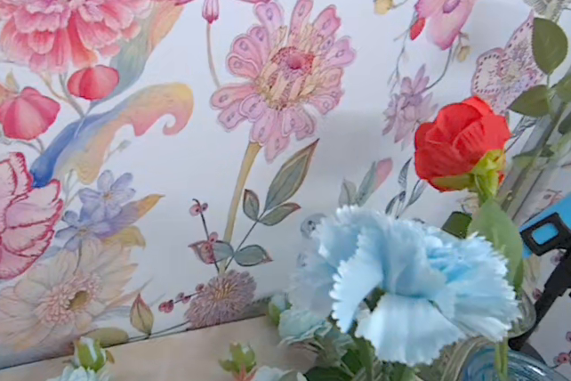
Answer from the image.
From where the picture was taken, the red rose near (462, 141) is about 18.0 inches away.
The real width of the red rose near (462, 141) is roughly 2.8 inches.
